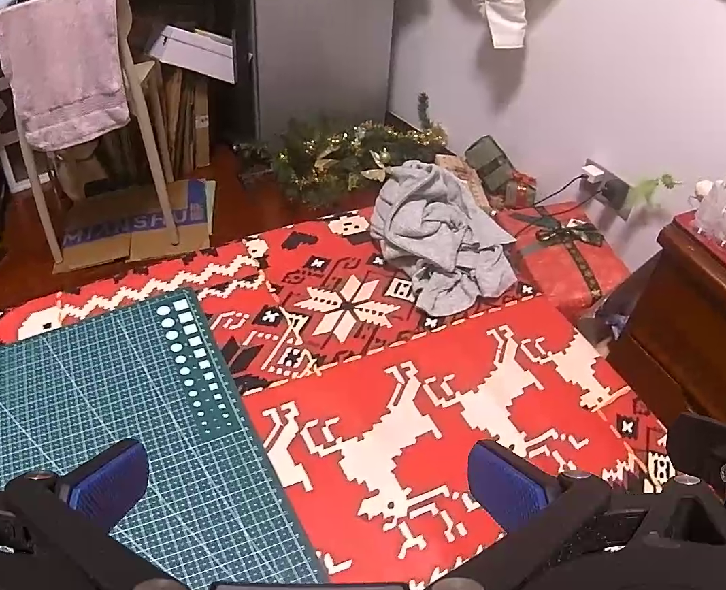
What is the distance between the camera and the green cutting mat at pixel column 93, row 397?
about 39.5cm

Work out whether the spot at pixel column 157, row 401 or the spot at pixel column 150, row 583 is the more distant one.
the spot at pixel column 157, row 401

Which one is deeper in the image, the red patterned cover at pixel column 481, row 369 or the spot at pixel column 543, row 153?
the spot at pixel column 543, row 153

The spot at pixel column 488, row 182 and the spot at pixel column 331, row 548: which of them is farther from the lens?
the spot at pixel column 488, row 182

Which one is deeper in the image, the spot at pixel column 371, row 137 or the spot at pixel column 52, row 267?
the spot at pixel column 371, row 137

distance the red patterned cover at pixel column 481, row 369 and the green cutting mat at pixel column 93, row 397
about 35.0cm

